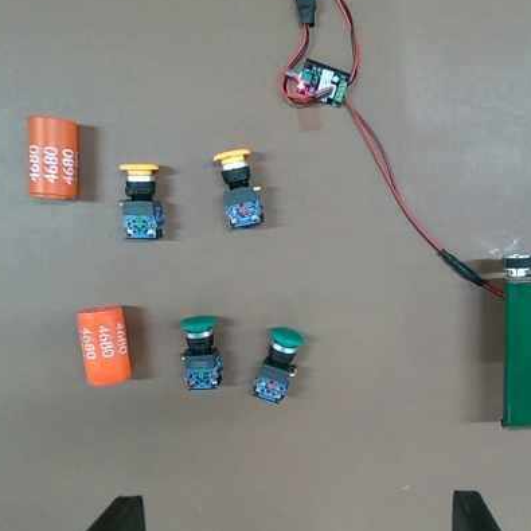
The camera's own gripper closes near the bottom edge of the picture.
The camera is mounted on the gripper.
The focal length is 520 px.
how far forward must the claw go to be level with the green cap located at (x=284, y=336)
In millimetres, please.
402 millimetres
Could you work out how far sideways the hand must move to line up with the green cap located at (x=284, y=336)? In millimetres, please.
left: 45 millimetres
